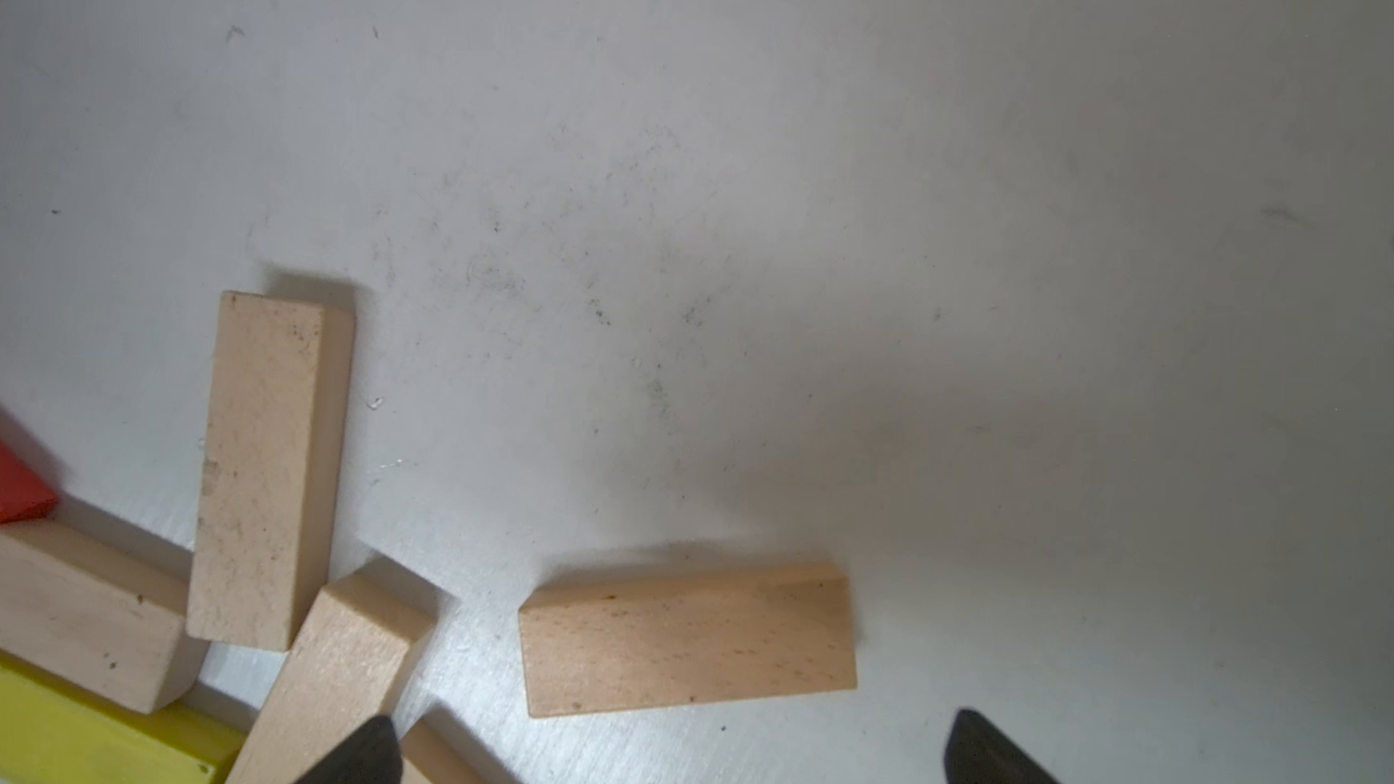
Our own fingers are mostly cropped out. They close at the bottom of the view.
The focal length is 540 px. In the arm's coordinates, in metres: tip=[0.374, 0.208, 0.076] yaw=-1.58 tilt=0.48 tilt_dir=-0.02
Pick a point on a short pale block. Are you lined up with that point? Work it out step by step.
Short pale block: pixel (685, 638)
Where the gripper would land: (657, 641)
Gap right in the image ≈ 0.008 m
Gap up in the image ≈ 0.001 m
Image right, in the arm's axes = (cos(yaw), sin(yaw)) = (cos(-1.58), sin(-1.58)) = (-0.009, -1.000)
Image up, in the arm's axes = (-sin(yaw), cos(yaw)) = (1.000, -0.009)
Move = gap right * image right + gap up * image up = 0.008 * (-0.009, -1.000) + 0.001 * (1.000, -0.009) = (0.001, -0.008) m
Target = tip + move = (0.374, 0.208) + (0.001, -0.008) = (0.375, 0.200) m
Length of the move = sqrt(0.001^2 + (-0.008)^2) = 0.008 m
Lined up (within 0.02 m)? 0.008 < 0.02, so yes
